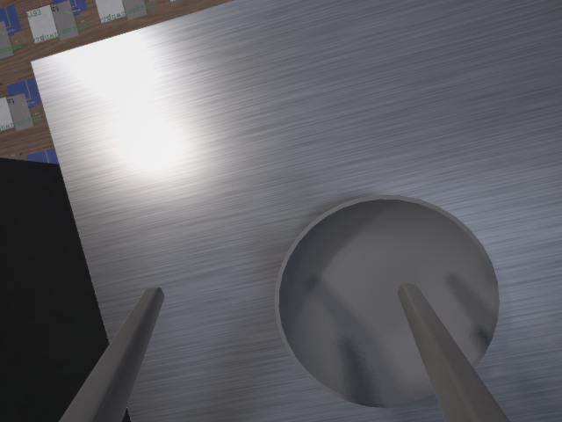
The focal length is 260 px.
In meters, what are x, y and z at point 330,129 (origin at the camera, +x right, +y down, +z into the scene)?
(0.039, -0.064, 0.207)

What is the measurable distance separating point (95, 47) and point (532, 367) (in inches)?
17.11

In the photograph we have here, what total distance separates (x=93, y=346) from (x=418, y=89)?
68.9cm

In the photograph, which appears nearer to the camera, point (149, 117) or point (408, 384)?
point (408, 384)

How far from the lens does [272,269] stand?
0.716 feet

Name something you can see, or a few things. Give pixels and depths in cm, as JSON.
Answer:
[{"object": "bowl", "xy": [362, 305], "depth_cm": 21.1}]

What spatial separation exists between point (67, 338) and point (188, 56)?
0.548 m

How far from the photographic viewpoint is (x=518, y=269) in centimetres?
20.5

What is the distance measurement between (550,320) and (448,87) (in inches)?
7.77

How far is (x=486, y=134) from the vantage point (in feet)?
0.654

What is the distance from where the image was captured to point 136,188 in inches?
8.71

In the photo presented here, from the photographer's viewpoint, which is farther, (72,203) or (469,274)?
(72,203)

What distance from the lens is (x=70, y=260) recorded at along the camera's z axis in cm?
52.4

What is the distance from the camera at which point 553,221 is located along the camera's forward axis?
0.201m

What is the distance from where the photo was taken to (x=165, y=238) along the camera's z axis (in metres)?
0.223

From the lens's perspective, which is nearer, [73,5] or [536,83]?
[536,83]

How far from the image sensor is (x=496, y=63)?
7.69 inches

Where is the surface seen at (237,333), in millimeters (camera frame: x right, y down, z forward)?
(-37, 104, 225)
